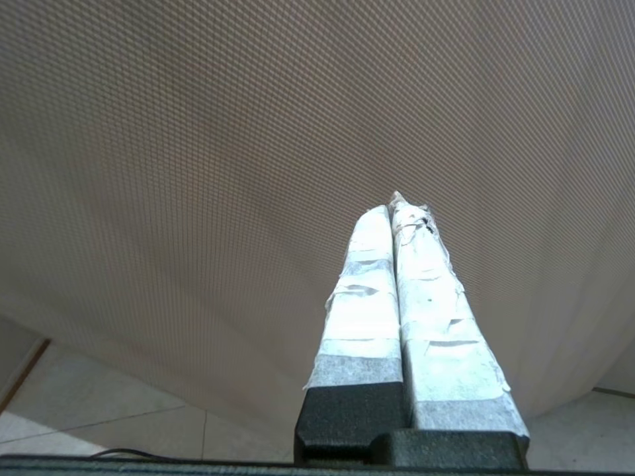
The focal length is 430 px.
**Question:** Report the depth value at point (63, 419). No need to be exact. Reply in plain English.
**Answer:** Point (63, 419) sits 107cm from the camera.

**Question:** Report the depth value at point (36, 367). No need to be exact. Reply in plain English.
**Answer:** Point (36, 367) sits 119cm from the camera.

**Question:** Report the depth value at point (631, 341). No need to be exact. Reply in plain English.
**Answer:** Point (631, 341) sits 54cm from the camera.

